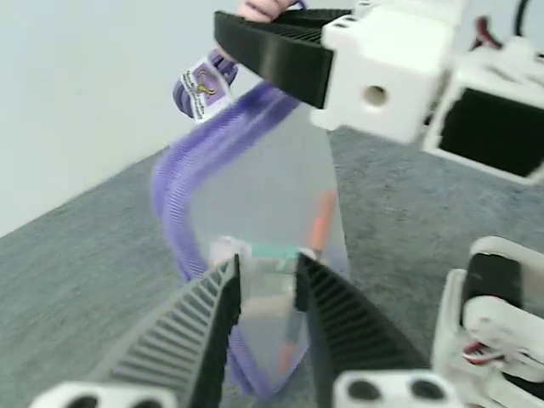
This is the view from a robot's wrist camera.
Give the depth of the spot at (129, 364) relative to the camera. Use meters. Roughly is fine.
0.08 m, roughly.
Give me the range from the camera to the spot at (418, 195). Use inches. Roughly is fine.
I'd say 19 in.
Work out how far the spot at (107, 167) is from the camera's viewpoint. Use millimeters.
About 578 mm.
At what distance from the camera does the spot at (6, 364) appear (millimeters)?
Roughly 335 mm.
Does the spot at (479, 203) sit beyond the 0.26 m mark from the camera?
Yes
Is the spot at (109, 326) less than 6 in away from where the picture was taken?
No
